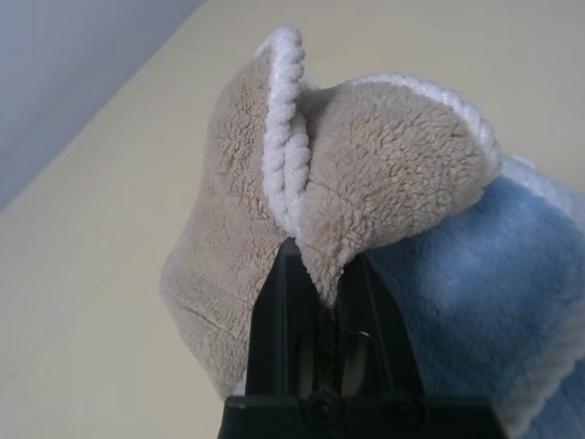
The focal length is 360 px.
> How far into the scene is the folded towel located at (x=366, y=174), counting from the camera? Report lengths in centimeters.
about 10.3 centimetres
> Depth reading at the light blue towel located at (x=457, y=301)? Report lengths in centimeters.
about 12.5 centimetres
> am i right that the spot at pixel (x=313, y=199) is further from camera than the spot at pixel (x=218, y=230)
Reply YES or NO.
NO
> Please tell me the depth of the spot at pixel (x=253, y=111) as seen from the camera. Report lengths in centimeters.
about 12.0 centimetres
